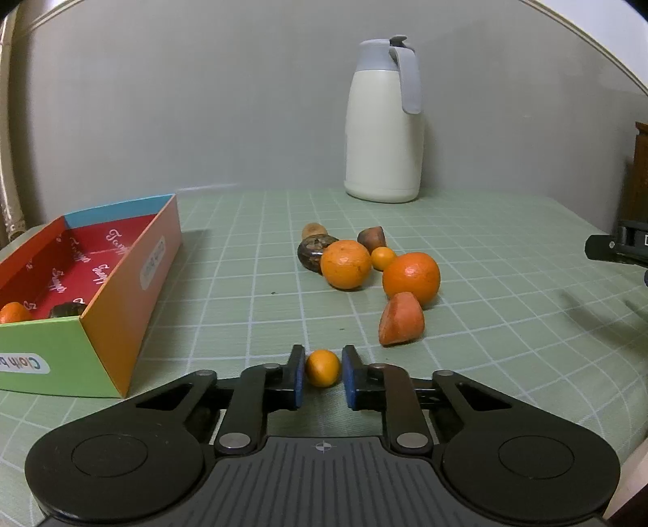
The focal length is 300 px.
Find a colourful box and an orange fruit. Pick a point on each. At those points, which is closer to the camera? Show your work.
Colourful box: pixel (109, 257), depth ≈ 29.0 cm
Orange fruit: pixel (415, 273), depth ≈ 19.6 cm
Comparison: 19.6 < 29.0
Answer: orange fruit
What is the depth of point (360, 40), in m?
0.43
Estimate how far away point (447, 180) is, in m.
0.58
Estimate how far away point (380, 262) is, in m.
0.26
